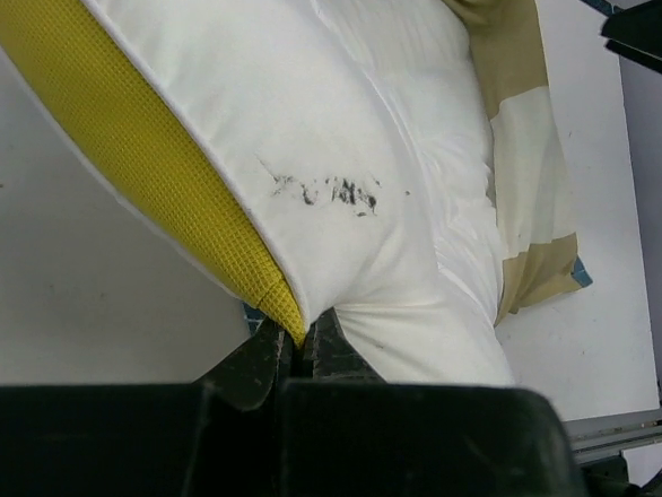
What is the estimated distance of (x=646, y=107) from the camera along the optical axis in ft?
2.581

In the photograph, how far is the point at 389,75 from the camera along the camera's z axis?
37.2cm

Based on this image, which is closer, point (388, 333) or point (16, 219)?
point (388, 333)

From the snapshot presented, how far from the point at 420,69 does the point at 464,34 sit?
8.0cm

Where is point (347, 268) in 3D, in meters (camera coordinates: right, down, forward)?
(0.005, 0.006, 0.127)

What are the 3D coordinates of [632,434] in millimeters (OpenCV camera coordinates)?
(441, 272, 642)

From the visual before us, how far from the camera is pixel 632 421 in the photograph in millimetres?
643

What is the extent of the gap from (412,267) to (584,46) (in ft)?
2.538

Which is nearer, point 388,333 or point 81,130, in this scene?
point 81,130

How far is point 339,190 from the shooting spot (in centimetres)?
12.8

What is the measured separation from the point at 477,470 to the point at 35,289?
352mm

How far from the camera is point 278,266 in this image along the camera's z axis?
0.361 ft

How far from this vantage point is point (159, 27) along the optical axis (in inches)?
4.28

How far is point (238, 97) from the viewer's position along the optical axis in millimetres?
116

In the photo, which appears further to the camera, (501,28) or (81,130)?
(501,28)

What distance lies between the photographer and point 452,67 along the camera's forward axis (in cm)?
41.3

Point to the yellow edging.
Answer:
(140, 155)

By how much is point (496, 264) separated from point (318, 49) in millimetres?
280
